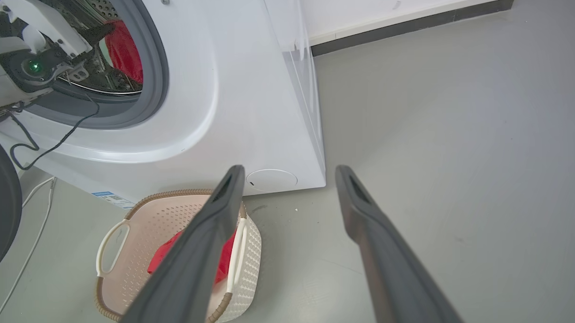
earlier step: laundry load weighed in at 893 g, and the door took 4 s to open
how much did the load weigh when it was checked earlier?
the load weighed 893 g.

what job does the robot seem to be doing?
moving laundry at the washing machine

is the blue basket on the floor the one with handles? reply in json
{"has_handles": true, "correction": "the basket is pinkish-beige with cream sides, not blue"}

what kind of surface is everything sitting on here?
it's all on a smooth, plain grey floor.

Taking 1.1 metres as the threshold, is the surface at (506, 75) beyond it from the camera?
no

